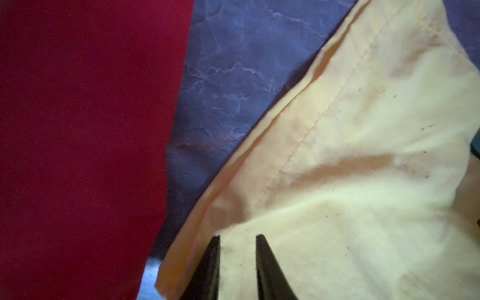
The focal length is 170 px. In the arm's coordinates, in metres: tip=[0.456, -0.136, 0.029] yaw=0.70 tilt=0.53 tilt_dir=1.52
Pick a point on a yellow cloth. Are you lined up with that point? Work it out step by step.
Yellow cloth: at (340, 178)
Where the gripper would land: (228, 233)
Error right in the picture ≈ 0.079 m
Error up in the picture ≈ 0.028 m
Picture right, in the arm's axes = (cos(yaw), sin(yaw)) = (cos(0.70), sin(0.70)) = (0.765, 0.644)
Picture up, in the arm's axes = (-sin(yaw), cos(yaw)) = (-0.644, 0.765)
Move = error right × picture right + error up × picture up = 0.079 × (0.765, 0.644) + 0.028 × (-0.644, 0.765) = (0.042, 0.072) m
New position = tip + move = (0.456, -0.136) + (0.042, 0.072) = (0.498, -0.064) m
Distance to move = √(0.042² + 0.072²) = 0.083 m
Lined up (within 0.02 m)? 0.083 ≥ 0.02, so no
